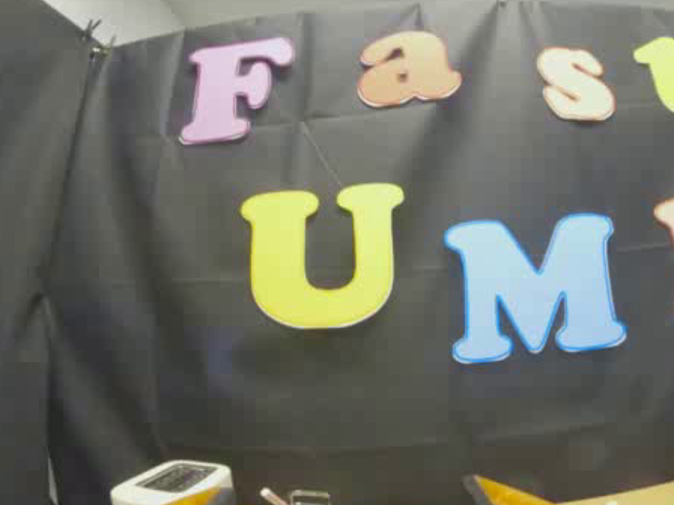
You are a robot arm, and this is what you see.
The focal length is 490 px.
- What's the length of the vector from the surface at 152,343 to the surface at 459,62? Reply in plain English.
- Approximately 106.6 cm.
- Checking: how far is the surface at 498,301 from my camera right now? Reply in plain English.
- Roughly 94.0 cm.
- Is the surface at 564,33 more distant from the camera than 59 cm? Reply YES or NO.
- YES
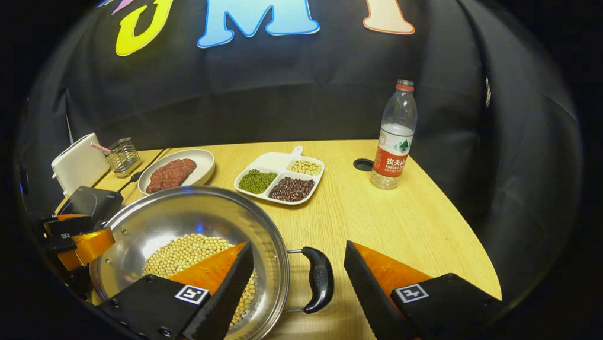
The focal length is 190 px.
- What's the length of the vector from the table near 422,215 to the surface at 206,138? Reply in plain English.
- Approximately 63.4 cm.
- Checking: how far is the table near 422,215 from my camera right now? Reply in plain English.
- Roughly 28.3 cm.
- Is the surface at 206,138 more distant from the camera than 75 cm? Reply YES or NO.
- NO
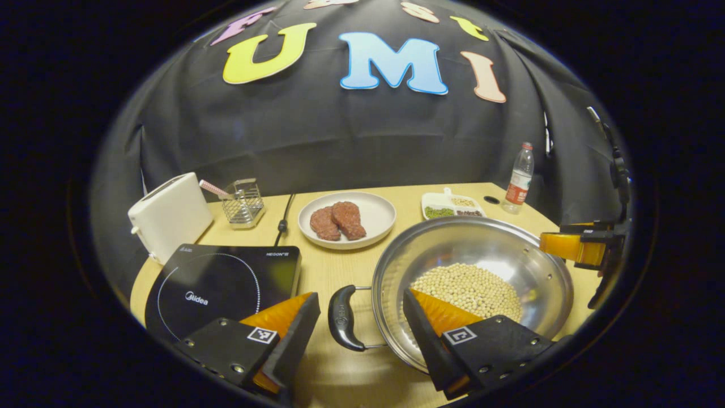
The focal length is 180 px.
- What's the length of the vector from the cooktop near 226,284 to the pot near 509,254? Reply in plain English.
- Approximately 42.9 cm.
- Checking: how far is the surface at 254,211 from my camera right now? Reply in plain English.
- Roughly 41.5 cm.
- Is the pot near 509,254 more distant from the camera than 40 cm? Reply YES or NO.
- NO
